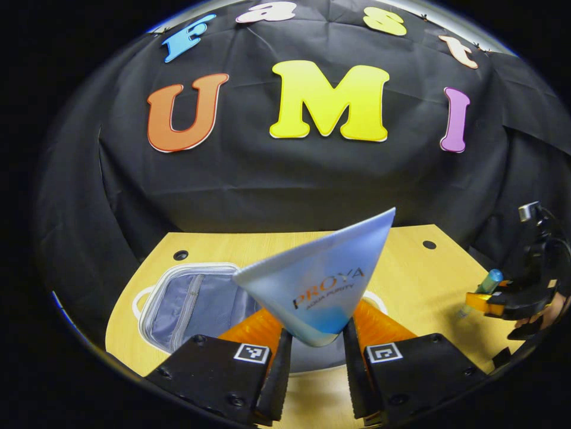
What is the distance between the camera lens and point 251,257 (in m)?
0.534

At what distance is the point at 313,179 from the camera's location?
1.819 ft

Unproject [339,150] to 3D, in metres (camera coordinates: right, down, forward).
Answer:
(0.152, -0.213, 0.508)

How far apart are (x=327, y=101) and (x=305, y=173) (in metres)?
0.256

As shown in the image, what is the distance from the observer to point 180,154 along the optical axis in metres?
0.536

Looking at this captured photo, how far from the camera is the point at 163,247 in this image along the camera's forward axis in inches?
23.25

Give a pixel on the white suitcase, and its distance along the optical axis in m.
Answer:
(188, 297), 0.352 m

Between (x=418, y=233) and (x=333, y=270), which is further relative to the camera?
(x=418, y=233)

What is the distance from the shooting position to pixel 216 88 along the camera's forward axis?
1.460 feet

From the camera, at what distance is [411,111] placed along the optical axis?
1.406ft

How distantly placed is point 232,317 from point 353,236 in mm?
334

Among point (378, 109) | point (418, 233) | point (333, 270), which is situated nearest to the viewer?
point (333, 270)

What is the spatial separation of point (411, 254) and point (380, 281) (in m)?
0.174

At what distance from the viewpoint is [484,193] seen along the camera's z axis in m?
0.459

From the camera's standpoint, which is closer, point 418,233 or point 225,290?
point 225,290

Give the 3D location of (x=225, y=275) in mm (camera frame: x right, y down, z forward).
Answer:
(-145, 157, 408)

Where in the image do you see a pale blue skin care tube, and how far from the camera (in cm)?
[323,276], 7.0 cm

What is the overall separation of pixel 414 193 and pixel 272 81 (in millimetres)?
632

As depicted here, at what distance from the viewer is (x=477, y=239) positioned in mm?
543
